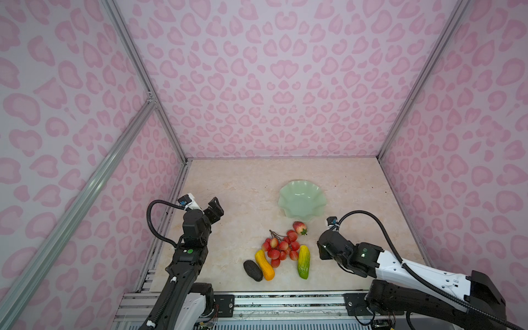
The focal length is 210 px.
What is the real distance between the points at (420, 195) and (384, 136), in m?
0.378
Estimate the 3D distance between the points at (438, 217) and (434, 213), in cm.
4.0
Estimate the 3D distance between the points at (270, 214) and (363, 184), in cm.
53.6
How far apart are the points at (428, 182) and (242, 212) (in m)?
0.861
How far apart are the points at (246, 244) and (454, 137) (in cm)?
93.0
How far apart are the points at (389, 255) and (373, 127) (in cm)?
77.7
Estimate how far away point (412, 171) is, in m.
1.020
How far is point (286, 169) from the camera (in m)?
1.184
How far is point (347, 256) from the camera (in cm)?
60.1
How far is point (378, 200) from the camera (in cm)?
104.3
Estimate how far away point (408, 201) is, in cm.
104.9
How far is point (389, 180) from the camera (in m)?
1.184
